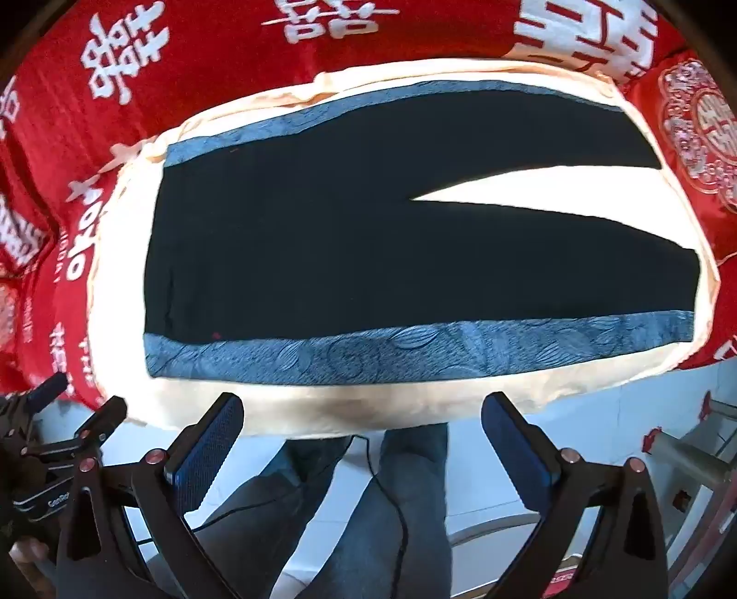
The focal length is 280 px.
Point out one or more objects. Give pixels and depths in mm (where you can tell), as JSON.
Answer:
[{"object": "black cable", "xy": [390, 498]}, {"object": "cushion", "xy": [322, 409], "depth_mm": 285}]

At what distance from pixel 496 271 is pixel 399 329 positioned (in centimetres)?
11.2

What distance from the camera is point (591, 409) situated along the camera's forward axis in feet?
2.39

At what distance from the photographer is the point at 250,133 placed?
334 millimetres

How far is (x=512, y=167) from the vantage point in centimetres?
25.6

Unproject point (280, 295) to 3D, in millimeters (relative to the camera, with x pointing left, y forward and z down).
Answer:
(88, 299, -18)

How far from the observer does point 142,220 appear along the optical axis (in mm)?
347

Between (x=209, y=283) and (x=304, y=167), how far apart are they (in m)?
0.18

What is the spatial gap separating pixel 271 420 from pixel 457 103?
1.470ft

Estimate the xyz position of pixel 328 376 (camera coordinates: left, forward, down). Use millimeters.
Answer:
(33, 281, 65)

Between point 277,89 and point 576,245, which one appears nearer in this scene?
point 576,245

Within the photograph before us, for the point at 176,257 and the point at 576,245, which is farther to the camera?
the point at 176,257

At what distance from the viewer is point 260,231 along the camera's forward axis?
0.31m

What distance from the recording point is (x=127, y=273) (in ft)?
1.11

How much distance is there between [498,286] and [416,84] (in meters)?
0.29

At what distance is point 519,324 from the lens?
244mm

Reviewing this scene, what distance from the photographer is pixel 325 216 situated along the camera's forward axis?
0.986 ft
